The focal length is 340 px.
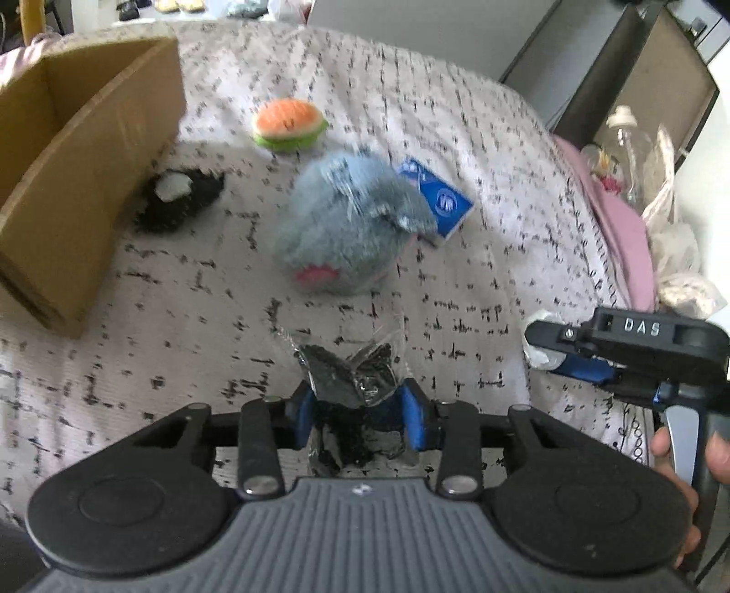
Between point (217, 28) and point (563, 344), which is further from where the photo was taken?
point (217, 28)

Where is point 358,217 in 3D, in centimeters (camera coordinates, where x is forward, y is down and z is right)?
(15.7, -4.1, -0.1)

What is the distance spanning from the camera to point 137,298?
0.553 feet

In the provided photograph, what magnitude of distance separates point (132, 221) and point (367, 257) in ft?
0.517

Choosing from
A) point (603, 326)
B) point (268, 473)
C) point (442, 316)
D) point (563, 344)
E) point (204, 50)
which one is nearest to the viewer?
point (268, 473)

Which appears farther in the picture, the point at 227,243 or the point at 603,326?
the point at 227,243

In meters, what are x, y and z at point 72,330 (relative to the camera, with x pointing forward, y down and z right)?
(0.140, 0.015, -0.163)

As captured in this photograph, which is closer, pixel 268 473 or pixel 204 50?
pixel 268 473

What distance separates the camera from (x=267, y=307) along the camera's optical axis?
19.3 cm

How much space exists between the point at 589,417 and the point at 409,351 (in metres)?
0.187

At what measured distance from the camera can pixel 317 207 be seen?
0.163 meters

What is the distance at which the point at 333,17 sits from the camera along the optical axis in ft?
3.204

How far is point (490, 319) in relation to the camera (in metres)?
0.242

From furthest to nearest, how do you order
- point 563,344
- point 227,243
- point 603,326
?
point 227,243
point 563,344
point 603,326

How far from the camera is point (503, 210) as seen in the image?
1.013 ft

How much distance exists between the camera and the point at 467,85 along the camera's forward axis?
403mm

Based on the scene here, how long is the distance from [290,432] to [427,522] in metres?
0.055

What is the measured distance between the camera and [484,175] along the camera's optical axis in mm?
322

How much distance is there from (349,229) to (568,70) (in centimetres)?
130.3

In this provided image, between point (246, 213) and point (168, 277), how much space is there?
6.8 centimetres

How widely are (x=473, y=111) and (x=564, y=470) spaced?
1.438ft

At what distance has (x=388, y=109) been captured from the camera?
0.329m

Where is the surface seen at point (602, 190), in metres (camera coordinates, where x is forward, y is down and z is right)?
(0.428, -0.186, 0.394)
